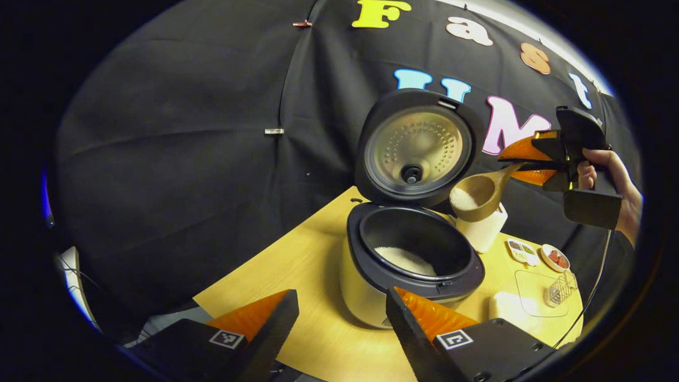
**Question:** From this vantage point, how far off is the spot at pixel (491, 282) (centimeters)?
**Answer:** 36.9 centimeters from the camera.

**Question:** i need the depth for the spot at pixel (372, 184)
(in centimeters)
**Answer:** That's 36.3 centimeters.

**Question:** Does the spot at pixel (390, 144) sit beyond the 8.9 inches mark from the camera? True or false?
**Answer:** true

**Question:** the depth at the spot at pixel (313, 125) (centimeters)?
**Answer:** About 85.5 centimeters from the camera.

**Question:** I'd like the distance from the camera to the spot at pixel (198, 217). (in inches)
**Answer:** Looks like 23.8 inches.

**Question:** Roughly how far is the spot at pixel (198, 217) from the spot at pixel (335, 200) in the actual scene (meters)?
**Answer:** Estimated: 0.533 meters.

